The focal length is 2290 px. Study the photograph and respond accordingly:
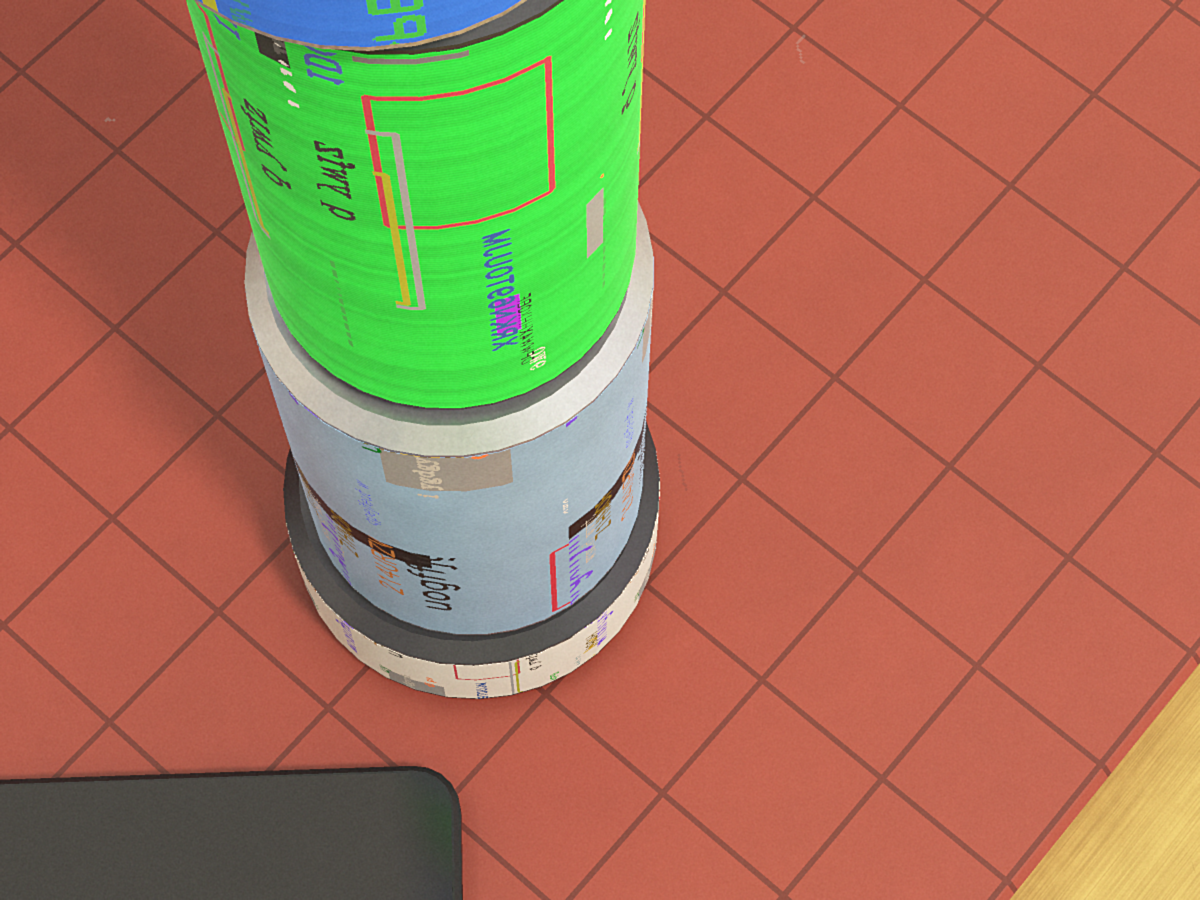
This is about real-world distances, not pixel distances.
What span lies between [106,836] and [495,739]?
8.9cm

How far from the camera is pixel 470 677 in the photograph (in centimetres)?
50.9

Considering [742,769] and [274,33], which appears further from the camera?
[742,769]

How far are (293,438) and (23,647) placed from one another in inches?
5.23

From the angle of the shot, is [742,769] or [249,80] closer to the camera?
[249,80]

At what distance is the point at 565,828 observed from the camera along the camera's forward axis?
0.518 meters

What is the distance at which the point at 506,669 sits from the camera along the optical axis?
1.662 ft

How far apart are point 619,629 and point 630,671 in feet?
0.034

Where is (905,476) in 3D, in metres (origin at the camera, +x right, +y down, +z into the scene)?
(0.074, 0.006, 0.551)

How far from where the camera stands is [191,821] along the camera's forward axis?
0.510m

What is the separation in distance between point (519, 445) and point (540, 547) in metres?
0.055

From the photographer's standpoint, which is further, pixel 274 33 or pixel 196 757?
pixel 196 757

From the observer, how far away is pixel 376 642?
502 millimetres

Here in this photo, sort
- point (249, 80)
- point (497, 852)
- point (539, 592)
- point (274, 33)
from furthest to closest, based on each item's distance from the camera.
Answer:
point (497, 852), point (539, 592), point (249, 80), point (274, 33)

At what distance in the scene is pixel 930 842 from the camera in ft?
1.697

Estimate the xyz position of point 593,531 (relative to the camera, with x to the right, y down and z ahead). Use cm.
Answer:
(-0.1, 1.7, 46.6)

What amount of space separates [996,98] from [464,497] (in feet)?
0.776

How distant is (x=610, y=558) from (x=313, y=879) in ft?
0.320

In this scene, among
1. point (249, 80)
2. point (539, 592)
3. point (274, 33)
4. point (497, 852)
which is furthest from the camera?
point (497, 852)

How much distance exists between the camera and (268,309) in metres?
0.407

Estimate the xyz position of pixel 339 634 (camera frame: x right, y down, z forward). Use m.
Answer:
(-0.059, 0.042, 0.523)

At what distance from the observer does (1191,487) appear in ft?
1.806

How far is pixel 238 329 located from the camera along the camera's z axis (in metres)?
0.566
